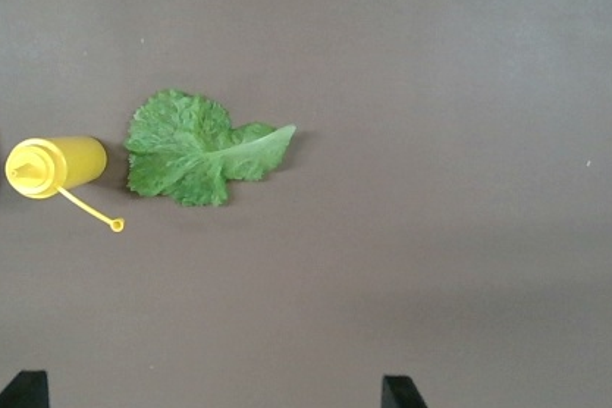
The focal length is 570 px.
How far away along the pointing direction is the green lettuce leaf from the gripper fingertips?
40.7 centimeters
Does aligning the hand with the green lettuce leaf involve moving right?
no
